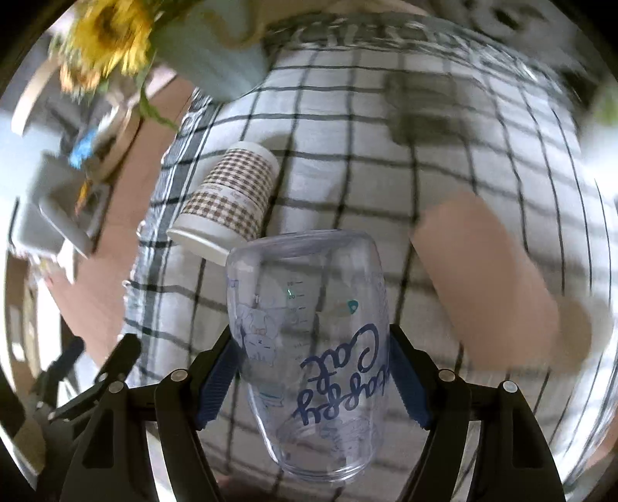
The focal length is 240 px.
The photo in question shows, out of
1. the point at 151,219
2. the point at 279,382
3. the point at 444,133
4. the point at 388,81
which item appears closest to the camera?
the point at 279,382

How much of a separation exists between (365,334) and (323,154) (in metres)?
0.195

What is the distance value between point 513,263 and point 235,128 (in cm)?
32.0

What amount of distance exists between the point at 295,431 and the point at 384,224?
0.172 meters

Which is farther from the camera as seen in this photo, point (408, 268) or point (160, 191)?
point (160, 191)

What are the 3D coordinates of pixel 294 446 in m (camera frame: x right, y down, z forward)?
(-0.008, 0.079, 0.081)

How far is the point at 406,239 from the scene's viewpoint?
0.192m

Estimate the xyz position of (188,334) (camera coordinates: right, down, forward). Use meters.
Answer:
(-0.134, 0.075, 0.226)

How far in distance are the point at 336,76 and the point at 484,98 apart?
0.201 m

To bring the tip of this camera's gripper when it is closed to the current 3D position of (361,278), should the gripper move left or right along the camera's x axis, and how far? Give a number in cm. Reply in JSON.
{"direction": "right", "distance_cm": 1.8}

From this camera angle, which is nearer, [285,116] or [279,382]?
[279,382]

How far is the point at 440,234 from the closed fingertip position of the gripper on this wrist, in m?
0.096

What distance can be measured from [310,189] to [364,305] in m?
0.160

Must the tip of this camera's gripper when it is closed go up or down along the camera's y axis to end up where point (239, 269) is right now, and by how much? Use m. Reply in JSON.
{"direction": "up", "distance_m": 0.035}

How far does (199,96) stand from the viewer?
29.5 centimetres

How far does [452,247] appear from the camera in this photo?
0.414 feet

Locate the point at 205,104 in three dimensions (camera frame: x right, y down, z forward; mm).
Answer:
(-168, -255, 285)

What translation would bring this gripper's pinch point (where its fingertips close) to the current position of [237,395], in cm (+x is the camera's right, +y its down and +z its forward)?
(-7.6, 9.4, 7.6)

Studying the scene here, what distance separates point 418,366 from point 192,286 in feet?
0.756

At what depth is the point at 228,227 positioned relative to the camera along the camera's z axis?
170 mm

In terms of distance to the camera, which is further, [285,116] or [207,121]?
[207,121]

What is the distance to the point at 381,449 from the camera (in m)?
0.165

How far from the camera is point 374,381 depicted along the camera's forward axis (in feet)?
0.277

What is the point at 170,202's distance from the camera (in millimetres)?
261

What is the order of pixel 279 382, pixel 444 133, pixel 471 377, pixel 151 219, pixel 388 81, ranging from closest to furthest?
1. pixel 279 382
2. pixel 471 377
3. pixel 444 133
4. pixel 388 81
5. pixel 151 219

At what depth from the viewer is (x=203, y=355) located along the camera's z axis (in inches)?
3.24

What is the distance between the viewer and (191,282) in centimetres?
23.4
